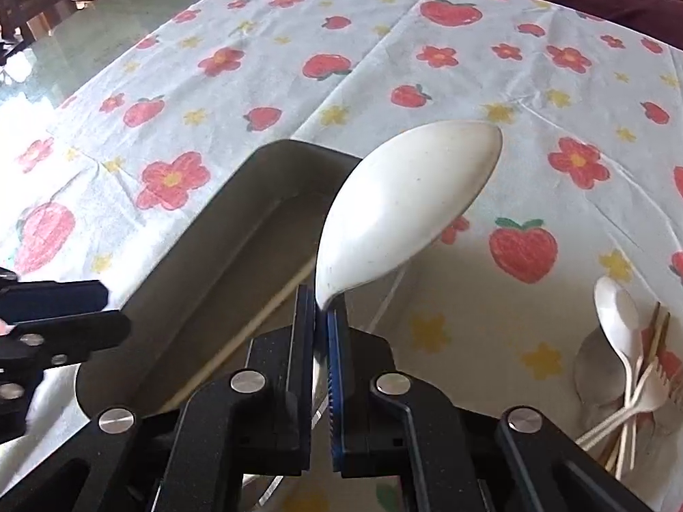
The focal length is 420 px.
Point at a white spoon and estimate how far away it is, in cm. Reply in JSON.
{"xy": [399, 199], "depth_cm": 10.3}
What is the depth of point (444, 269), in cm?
25.8
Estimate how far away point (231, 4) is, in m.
0.572
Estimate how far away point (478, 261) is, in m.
0.258
